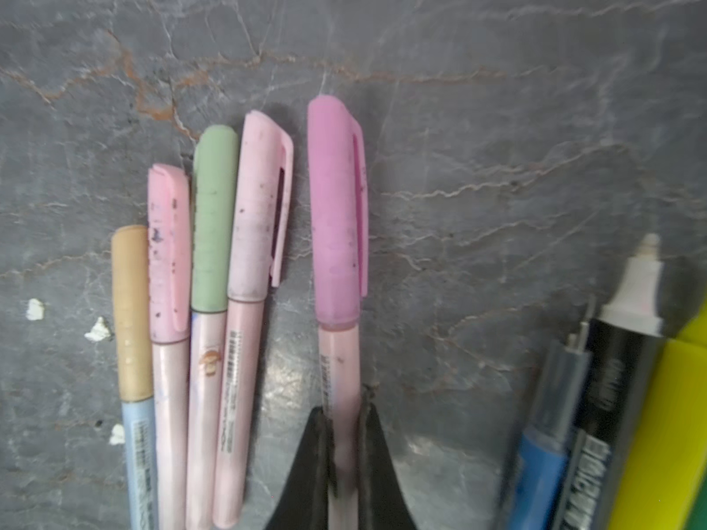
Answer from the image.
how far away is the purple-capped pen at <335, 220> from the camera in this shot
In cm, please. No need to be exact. 8
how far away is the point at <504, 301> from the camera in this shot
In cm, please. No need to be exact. 10
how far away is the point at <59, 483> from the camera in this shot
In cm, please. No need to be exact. 12
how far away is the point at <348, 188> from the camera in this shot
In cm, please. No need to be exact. 8
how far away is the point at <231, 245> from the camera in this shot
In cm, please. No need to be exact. 10
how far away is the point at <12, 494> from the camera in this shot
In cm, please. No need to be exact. 13
